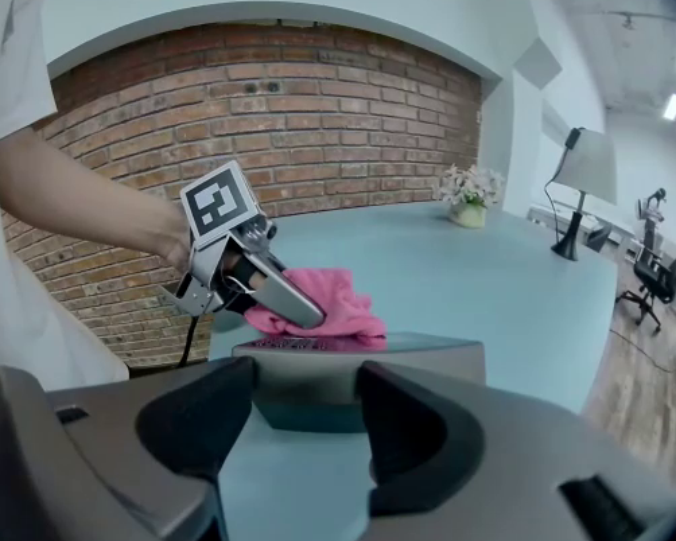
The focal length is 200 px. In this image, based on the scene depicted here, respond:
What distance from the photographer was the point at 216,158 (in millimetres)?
499

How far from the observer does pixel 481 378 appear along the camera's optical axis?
113 mm

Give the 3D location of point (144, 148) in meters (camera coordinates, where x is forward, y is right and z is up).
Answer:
(0.385, -0.575, 0.367)

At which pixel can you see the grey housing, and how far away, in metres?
[353, 368], 0.102 metres

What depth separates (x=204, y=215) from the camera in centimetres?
15.5

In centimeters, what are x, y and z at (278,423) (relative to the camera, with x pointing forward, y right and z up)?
(14.3, -4.6, -12.9)

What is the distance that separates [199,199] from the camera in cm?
15.5

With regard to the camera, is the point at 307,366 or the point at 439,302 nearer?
the point at 307,366

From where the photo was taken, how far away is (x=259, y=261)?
0.176m

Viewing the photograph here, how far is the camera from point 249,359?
0.094 meters

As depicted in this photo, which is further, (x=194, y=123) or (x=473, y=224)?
(x=473, y=224)

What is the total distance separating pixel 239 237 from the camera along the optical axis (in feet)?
0.557

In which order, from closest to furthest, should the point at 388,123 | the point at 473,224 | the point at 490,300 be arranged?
the point at 490,300 → the point at 473,224 → the point at 388,123

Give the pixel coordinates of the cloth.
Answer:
(333, 298)

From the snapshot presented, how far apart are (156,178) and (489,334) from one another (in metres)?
0.882

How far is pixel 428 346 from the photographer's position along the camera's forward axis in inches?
4.58

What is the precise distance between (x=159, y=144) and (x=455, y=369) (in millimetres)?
803

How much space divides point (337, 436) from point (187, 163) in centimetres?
73.1

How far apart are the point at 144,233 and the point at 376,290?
1.103 feet
